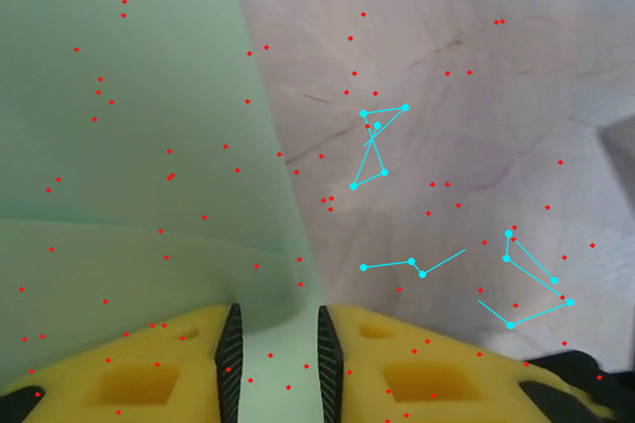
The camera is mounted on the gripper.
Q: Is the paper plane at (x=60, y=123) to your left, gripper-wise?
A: yes
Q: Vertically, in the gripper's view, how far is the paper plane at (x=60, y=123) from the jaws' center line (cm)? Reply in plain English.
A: Viewed through the wrist-mounted camera, the paper plane at (x=60, y=123) is displaced vertically from the gripper's boresight by 4.4 centimetres up.
